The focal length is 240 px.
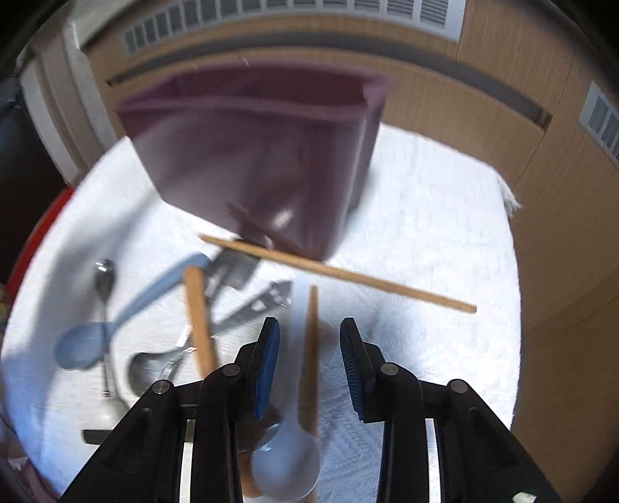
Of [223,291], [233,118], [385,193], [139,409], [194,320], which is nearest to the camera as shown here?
[139,409]

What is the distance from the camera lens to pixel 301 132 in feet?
0.234

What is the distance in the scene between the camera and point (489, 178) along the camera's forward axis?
217 millimetres

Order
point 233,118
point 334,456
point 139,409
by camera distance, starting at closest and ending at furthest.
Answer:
point 139,409
point 233,118
point 334,456

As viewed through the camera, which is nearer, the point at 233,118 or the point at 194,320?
the point at 233,118

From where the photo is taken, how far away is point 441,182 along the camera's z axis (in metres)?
0.204

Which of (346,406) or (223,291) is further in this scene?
(223,291)

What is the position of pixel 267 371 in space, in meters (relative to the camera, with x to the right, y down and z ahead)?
(-0.016, 0.041, 0.083)

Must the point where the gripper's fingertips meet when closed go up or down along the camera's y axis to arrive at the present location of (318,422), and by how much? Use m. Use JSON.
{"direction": "down", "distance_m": 0.049}

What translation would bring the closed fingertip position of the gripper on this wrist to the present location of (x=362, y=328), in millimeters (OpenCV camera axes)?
(31, 2, 6)

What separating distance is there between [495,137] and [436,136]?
0.085 m

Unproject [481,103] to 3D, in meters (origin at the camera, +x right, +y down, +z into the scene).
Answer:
(0.207, -0.190, 0.179)

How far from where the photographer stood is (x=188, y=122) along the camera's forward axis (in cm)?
8.5

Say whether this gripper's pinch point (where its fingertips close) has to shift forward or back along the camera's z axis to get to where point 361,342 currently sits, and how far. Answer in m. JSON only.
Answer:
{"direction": "back", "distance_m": 0.035}

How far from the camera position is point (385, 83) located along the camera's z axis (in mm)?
94

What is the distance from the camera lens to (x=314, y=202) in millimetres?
102

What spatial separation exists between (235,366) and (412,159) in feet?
0.819

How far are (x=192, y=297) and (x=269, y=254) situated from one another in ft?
0.188

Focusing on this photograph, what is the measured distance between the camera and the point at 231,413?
0.061m

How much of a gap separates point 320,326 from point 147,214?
0.604 feet

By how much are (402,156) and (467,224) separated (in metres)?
0.102

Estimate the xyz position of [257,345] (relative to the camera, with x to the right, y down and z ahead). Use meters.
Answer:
(-0.021, 0.034, 0.092)

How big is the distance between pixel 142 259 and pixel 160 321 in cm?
5.9

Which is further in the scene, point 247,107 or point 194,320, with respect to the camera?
point 194,320

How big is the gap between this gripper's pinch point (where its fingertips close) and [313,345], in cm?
1.1

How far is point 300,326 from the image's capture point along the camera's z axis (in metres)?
0.136

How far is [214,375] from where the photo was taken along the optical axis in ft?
0.237
